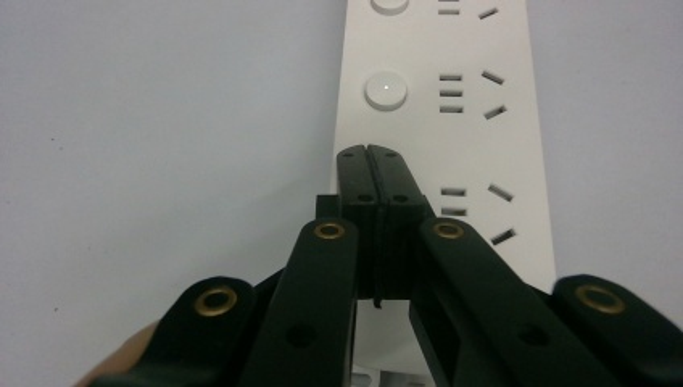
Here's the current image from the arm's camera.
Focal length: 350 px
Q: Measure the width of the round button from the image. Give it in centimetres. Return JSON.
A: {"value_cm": 1.5}
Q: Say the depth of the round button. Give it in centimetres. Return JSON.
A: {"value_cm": 12.4}
